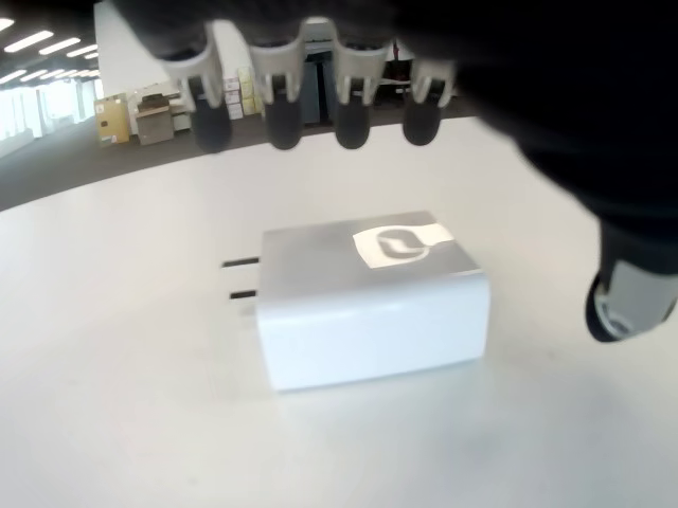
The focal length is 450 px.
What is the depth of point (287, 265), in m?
0.136
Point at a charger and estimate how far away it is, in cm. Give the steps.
Location: (372, 301)
Opposite edges: (256, 313), (487, 282)
Apparent span = √((487 − 256)² + (313 − 282)²) = 233 px
Real span ≈ 6.4 cm
Distance from the camera = focal length × real span ÷ apparent span = 450 × 6.4 ÷ 233 = 12.4 cm
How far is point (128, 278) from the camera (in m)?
0.208
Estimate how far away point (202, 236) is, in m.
0.247
